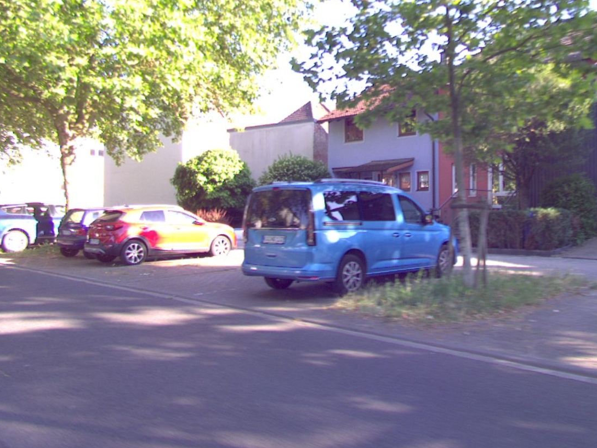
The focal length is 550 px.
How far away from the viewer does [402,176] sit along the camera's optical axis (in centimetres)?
2511

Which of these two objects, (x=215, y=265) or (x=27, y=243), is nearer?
(x=215, y=265)

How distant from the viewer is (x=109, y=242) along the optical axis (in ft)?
46.7

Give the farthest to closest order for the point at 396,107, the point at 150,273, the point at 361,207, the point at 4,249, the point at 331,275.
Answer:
the point at 4,249, the point at 150,273, the point at 396,107, the point at 361,207, the point at 331,275

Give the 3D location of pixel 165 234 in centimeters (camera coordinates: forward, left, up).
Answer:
(1504, 345, -26)

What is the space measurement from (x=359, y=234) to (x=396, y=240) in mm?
1041

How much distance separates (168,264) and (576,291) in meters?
10.2

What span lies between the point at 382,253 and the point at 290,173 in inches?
755

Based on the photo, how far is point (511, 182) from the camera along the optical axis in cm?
1834

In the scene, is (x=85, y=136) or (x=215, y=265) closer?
(x=215, y=265)

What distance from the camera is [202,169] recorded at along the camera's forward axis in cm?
2825

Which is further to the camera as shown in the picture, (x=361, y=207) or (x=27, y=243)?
(x=27, y=243)

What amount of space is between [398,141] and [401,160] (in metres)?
0.86

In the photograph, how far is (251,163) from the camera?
33.8 m

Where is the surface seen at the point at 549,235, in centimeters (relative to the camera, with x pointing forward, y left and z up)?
(1343, -646, -30)

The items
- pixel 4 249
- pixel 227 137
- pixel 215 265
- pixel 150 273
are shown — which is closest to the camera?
pixel 150 273

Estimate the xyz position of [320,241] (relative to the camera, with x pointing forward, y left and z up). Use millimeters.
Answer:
(8140, -342, -249)

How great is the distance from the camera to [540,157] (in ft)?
49.2

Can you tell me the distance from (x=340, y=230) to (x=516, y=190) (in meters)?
11.8

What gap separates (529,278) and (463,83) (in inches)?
149

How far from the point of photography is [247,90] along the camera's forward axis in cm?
1882

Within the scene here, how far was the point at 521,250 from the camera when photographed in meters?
14.1

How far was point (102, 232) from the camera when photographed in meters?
14.4
